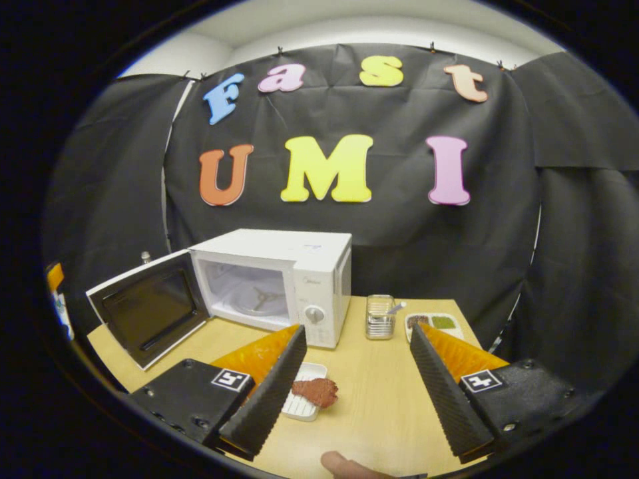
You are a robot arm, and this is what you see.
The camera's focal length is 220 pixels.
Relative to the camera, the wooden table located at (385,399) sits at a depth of 0.282 m.
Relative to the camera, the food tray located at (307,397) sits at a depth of 0.256 m.
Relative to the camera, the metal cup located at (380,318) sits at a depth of 0.526 m.
